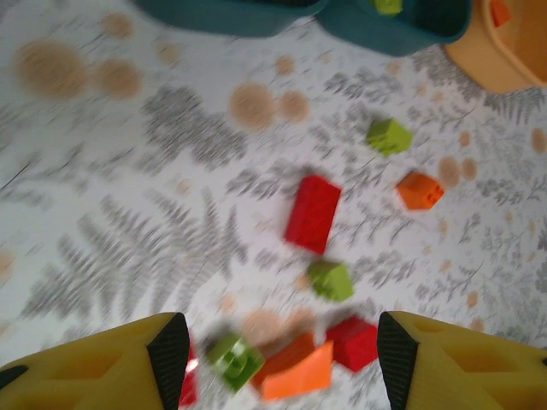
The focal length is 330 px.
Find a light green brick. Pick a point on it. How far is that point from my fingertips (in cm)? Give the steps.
Where the fingertips would meet: pixel (282, 327), depth ~ 9.4 cm
Light green brick: pixel (388, 137), depth ~ 31.9 cm
Ahead = object depth - fingertip depth = 31.9 - 9.4 = 22.5 cm
Right of the fingertips ~ 10.6 cm
Down from the fingertips ~ -10.0 cm
Distance = sqrt(ahead**2 + right**2 + down**2) = sqrt(22.5**2 + 10.6**2 + (-10.0)**2) = 26.8 cm
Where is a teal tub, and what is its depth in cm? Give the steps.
Location: (445, 25)
Edge pixels: (324, 28), (467, 28)
Apparent size = 467 - 324 = 143 px
True size ~ 13.8 cm
Depth = focal length * true size / apparent size = 330 * 13.8 / 143 = 31.8 cm
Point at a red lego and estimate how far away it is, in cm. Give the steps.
Location: (310, 222)
Edge pixels: (303, 247), (324, 178)
Apparent size = sqrt((324 - 303)**2 + (247 - 178)**2) = 72 px
True size ~ 6.3 cm
Depth = focal length * true size / apparent size = 330 * 6.3 / 72 = 28.9 cm
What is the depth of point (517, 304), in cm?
45.8
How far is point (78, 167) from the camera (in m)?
0.23
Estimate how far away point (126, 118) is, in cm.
24.3
